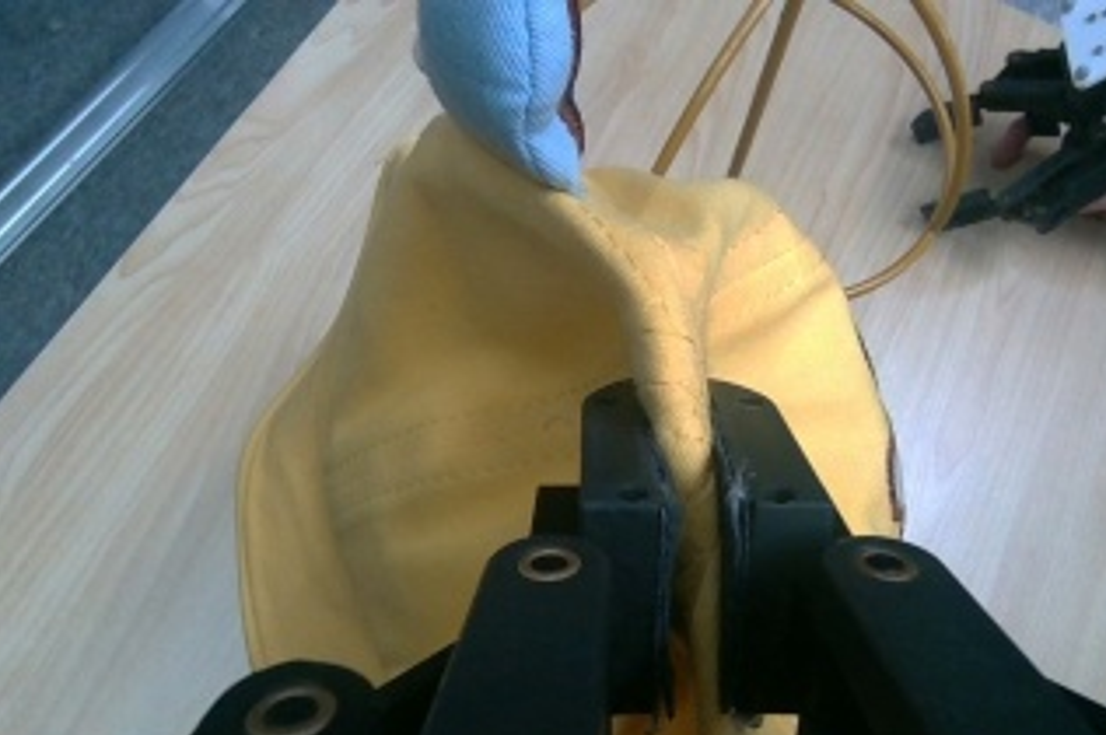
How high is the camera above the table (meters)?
0.40

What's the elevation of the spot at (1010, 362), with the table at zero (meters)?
0.00

